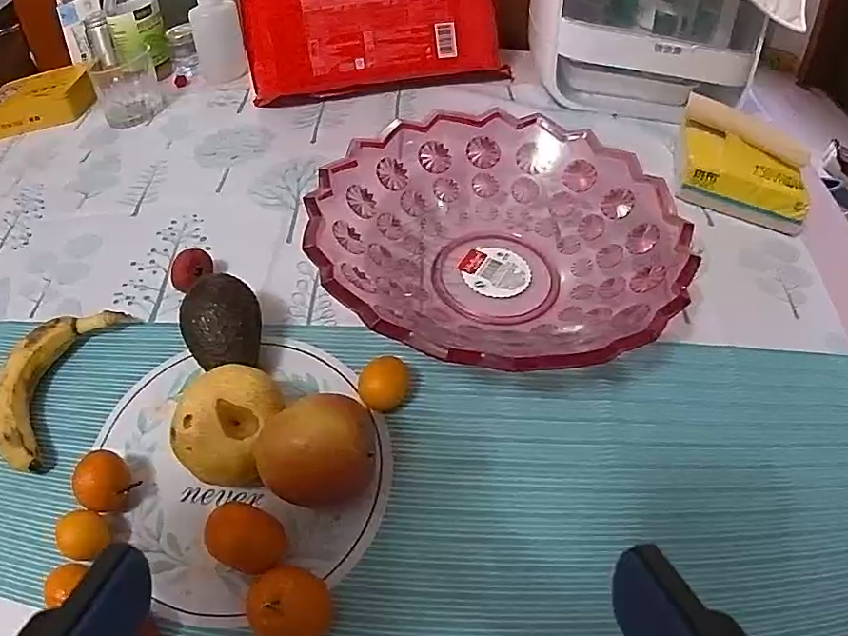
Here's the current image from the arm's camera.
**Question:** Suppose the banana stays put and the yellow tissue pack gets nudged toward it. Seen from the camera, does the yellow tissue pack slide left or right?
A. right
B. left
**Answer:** B

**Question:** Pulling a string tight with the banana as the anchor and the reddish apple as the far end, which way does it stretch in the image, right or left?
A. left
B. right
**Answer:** B

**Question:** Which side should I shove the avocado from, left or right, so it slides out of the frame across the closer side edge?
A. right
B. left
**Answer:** A

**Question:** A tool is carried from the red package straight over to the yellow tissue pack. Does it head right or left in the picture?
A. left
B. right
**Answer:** B

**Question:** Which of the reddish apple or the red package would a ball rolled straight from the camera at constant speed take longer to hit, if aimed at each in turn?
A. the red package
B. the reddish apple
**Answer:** A

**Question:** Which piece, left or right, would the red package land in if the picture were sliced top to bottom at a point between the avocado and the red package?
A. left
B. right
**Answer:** B

